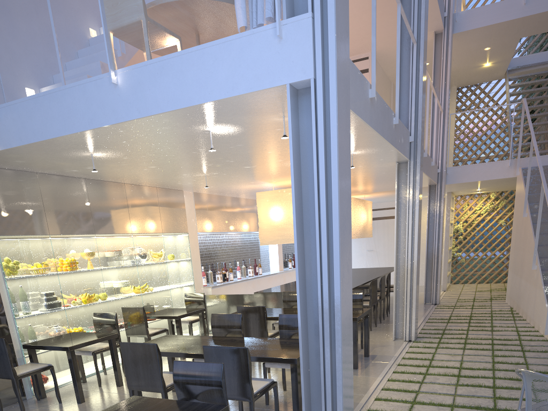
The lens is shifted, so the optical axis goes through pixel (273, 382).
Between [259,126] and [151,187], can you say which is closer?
[259,126]

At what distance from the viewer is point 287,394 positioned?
2.32 metres

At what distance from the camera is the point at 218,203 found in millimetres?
4153

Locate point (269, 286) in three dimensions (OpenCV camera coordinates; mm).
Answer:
(-53, -1111, 5095)

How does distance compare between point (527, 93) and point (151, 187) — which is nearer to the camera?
point (151, 187)

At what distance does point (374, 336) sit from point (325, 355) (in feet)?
6.76

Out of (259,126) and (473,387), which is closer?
(259,126)

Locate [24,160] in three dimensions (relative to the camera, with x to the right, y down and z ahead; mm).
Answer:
(-1224, -1089, 2163)

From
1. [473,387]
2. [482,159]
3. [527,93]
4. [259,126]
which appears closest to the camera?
[259,126]

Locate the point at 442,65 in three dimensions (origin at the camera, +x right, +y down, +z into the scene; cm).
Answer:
(161, -302, 420)

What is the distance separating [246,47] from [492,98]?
19.4 ft

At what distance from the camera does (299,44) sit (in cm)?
131

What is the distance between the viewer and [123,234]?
10.1ft

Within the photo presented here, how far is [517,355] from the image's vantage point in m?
2.73

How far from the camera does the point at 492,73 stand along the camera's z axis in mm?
5377

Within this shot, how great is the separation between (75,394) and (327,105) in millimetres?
1853

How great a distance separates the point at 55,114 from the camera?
1748 millimetres

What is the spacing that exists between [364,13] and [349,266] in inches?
137

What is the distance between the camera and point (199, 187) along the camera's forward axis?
3518mm

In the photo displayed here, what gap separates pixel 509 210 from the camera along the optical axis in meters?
6.09

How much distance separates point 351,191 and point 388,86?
173 cm

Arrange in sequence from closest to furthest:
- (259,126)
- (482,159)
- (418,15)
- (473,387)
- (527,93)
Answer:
(259,126), (473,387), (418,15), (527,93), (482,159)

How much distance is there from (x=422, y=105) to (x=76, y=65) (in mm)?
2113
